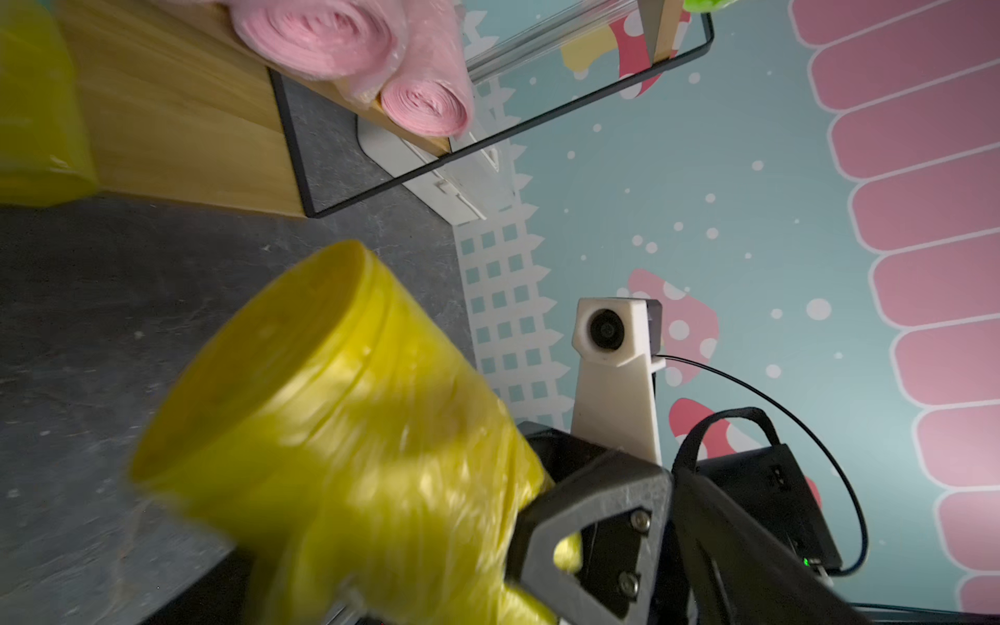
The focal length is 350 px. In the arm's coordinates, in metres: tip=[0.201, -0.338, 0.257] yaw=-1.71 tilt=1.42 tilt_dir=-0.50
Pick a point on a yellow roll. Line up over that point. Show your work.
Yellow roll: at (331, 476)
Going straight down, the gripper lands at: (500, 500)
Offset right in the image ≈ -0.046 m
Offset up in the image ≈ -0.004 m
Image right, in the arm's axes = (cos(yaw), sin(yaw)) = (cos(-1.71), sin(-1.71)) = (-0.139, -0.990)
Image up, in the arm's axes = (-sin(yaw), cos(yaw)) = (0.990, -0.139)
Move = offset right * image right + offset up * image up = -0.046 * (-0.139, -0.990) + (-0.004) * (0.990, -0.139) = (0.002, 0.046) m
New position = tip + move = (0.201, -0.338) + (0.002, 0.046) = (0.203, -0.292) m
Distance to move = sqrt(0.002^2 + 0.046^2) = 0.046 m
Lined up to begin with (within 0.02 m)? 0.046 >= 0.02, so no
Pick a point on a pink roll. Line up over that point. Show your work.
Pink roll: at (331, 40)
Going straight down, the gripper lands at: (500, 500)
Offset right in the image ≈ -0.085 m
Offset up in the image ≈ 0.147 m
Image right, in the arm's axes = (cos(yaw), sin(yaw)) = (cos(-1.71), sin(-1.71)) = (-0.139, -0.990)
Image up, in the arm's axes = (-sin(yaw), cos(yaw)) = (0.990, -0.139)
Move = offset right * image right + offset up * image up = -0.085 * (-0.139, -0.990) + 0.147 * (0.990, -0.139) = (0.157, 0.064) m
New position = tip + move = (0.201, -0.338) + (0.157, 0.064) = (0.358, -0.274) m
Distance to move = sqrt(0.157^2 + 0.064^2) = 0.170 m
Lined up to begin with (within 0.02 m)? 0.170 >= 0.02, so no
